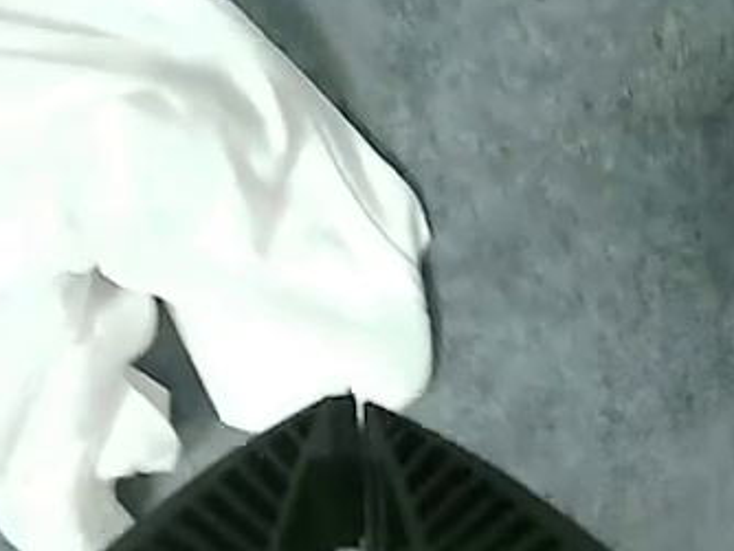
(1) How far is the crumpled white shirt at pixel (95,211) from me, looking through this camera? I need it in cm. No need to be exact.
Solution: Depth: 26 centimeters.
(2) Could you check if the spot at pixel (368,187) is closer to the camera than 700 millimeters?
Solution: Yes.
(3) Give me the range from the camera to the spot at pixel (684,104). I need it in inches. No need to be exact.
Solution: Approximately 11 inches.
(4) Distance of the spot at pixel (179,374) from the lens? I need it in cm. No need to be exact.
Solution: It's 31 centimeters away.
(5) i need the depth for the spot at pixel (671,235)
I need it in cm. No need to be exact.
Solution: Depth: 27 centimeters.
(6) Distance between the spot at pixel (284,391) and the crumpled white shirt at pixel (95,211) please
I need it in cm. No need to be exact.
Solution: approx 7 centimeters
